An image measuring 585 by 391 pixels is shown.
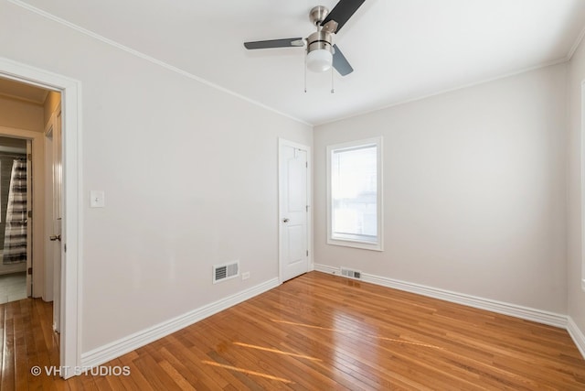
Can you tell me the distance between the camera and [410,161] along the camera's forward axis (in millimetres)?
3254

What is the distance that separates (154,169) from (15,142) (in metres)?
3.92

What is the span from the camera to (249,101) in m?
3.16

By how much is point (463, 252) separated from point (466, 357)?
1313 mm

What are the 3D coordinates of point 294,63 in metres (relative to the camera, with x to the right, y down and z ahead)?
(0.02, -1.29, 2.33)

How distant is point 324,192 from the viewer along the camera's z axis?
13.7 ft

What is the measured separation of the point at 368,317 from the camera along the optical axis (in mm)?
2578

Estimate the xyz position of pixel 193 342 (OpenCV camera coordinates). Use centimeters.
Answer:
(-90, 133, 216)

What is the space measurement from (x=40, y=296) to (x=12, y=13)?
3283 millimetres

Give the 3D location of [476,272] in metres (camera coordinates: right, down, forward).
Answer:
(2.16, 0.90, 2.78)

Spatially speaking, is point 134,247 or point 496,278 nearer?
point 134,247

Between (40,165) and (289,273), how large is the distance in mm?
3682

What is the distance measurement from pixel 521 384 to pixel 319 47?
2.68 meters

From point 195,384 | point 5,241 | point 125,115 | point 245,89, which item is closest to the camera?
point 195,384

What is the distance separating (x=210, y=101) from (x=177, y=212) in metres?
1.32

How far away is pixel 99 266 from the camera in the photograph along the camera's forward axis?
1897 millimetres

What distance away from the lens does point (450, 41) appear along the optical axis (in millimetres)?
2014

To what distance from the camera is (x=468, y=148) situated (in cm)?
282

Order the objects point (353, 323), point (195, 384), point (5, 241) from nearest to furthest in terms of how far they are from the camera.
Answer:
point (195, 384), point (353, 323), point (5, 241)

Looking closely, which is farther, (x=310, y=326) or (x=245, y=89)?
(x=245, y=89)

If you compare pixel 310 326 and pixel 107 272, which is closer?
pixel 107 272

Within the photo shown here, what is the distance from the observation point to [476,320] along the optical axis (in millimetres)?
2479

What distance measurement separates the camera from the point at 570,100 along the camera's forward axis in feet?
7.21
